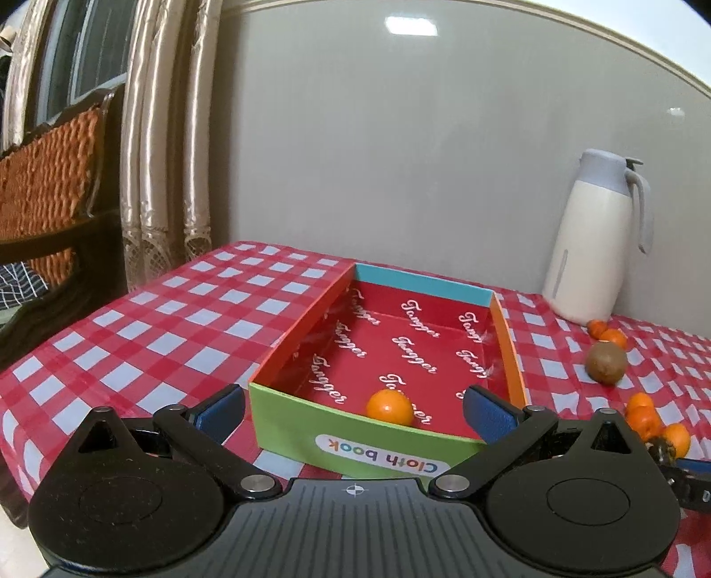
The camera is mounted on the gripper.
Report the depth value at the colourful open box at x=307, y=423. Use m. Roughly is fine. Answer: 0.18
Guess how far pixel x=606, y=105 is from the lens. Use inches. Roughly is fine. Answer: 15
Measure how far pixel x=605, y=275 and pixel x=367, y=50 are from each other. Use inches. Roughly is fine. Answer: 22
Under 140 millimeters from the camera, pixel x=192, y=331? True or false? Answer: false
